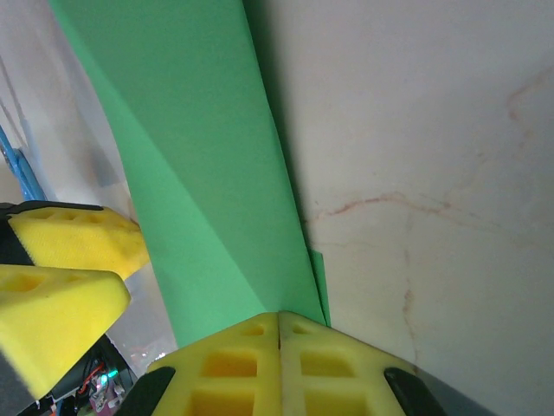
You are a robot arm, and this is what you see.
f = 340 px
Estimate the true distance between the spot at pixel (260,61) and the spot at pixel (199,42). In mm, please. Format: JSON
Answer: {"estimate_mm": 17}
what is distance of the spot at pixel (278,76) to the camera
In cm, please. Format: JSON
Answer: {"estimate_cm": 6.6}
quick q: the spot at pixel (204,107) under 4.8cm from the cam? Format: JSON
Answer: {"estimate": false}
